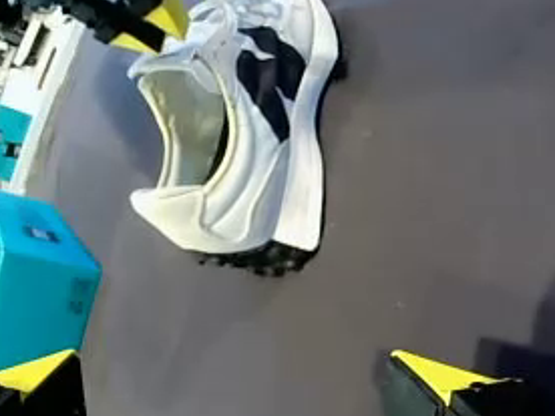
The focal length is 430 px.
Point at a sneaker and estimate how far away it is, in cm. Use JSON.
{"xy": [236, 93], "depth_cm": 27.6}
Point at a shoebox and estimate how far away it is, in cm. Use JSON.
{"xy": [31, 284], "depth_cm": 48.9}
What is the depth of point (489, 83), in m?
0.22
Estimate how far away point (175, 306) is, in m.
0.40
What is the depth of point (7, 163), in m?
1.49
